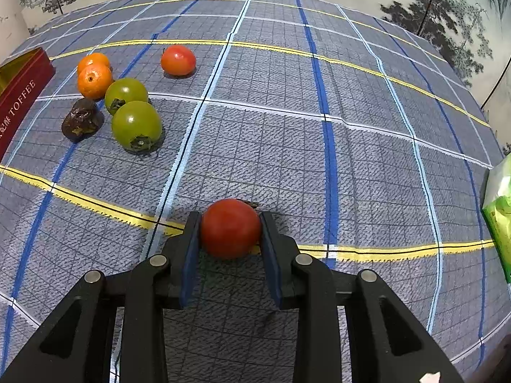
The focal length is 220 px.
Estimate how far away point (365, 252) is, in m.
0.113
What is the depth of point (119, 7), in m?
0.399
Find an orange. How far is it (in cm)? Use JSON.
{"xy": [95, 58], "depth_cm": 19.2}
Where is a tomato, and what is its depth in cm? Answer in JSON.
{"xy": [229, 225], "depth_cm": 10.1}
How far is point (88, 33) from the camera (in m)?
0.315
